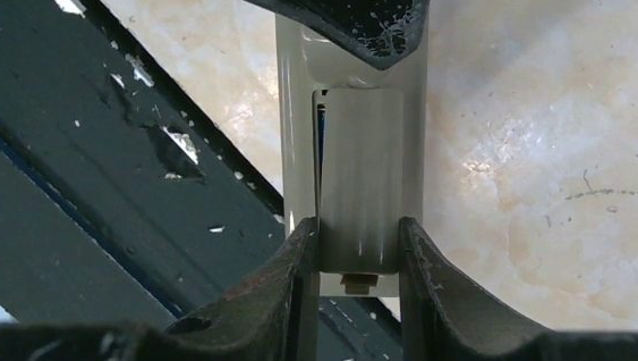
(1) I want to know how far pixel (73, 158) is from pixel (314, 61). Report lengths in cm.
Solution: 10.7 cm
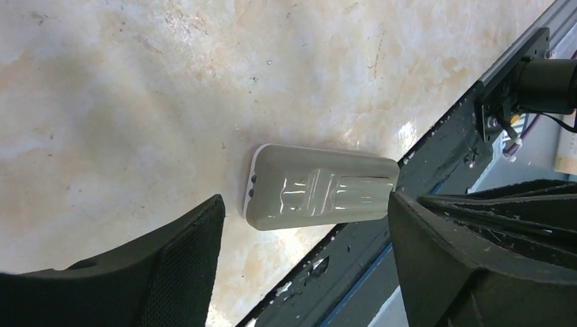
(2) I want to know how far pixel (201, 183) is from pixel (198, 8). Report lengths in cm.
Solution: 8.6 cm
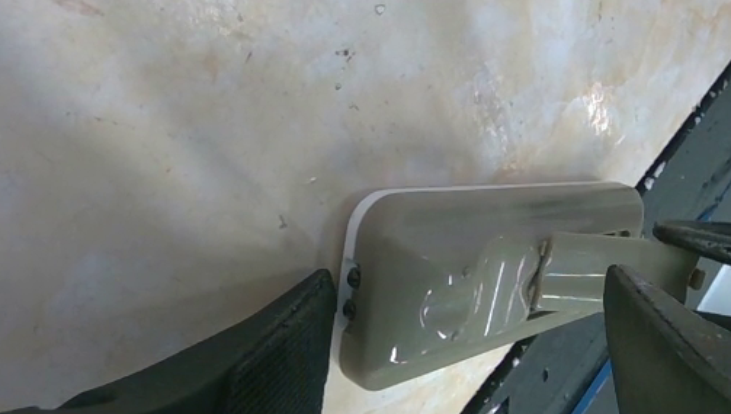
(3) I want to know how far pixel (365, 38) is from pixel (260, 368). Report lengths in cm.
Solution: 7.9 cm
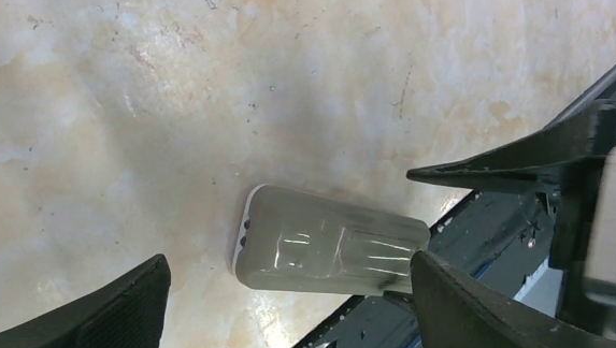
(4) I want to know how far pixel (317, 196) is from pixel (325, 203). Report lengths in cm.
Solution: 1.8 cm
